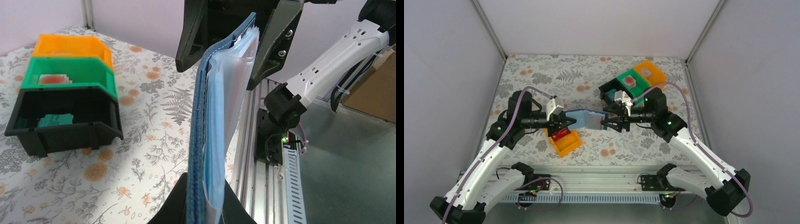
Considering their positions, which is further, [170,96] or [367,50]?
[170,96]

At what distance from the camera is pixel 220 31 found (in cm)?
21.5

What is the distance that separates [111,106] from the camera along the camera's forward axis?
46.3cm

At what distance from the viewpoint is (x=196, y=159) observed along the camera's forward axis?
0.067 metres

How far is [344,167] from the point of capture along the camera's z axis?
0.544 meters

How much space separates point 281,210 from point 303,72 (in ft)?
0.982

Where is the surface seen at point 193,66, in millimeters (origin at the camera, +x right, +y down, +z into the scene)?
(-20, -167, 754)

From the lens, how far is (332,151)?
0.577 metres

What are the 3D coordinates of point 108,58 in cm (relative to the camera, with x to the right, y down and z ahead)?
(-27.3, -16.0, 60.8)

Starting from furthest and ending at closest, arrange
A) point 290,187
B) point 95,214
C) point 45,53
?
point 45,53, point 290,187, point 95,214

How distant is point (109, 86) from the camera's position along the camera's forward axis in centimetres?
51.1

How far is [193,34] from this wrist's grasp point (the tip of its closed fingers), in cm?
13.2

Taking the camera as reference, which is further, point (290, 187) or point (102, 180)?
point (290, 187)

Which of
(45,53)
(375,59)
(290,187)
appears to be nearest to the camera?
(290,187)

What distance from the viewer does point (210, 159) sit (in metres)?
0.065

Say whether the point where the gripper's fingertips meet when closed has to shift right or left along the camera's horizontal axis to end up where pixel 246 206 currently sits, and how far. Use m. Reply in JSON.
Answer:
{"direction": "right", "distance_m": 0.094}

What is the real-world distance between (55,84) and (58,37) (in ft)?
0.726

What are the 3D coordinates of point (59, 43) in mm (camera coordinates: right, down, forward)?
(-396, -193, 568)

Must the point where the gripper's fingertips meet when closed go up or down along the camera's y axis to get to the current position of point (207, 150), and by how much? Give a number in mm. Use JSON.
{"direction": "up", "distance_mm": 22}

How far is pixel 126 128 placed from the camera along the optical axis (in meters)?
0.481

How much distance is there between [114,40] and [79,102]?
15.98 inches

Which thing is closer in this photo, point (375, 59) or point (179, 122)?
point (179, 122)

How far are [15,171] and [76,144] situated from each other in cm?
10.3

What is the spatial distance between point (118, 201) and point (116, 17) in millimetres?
710

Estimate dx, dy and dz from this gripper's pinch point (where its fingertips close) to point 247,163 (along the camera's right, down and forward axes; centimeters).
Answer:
(11.3, 9.1, 39.0)

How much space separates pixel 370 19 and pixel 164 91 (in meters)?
0.504

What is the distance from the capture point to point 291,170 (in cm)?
49.3
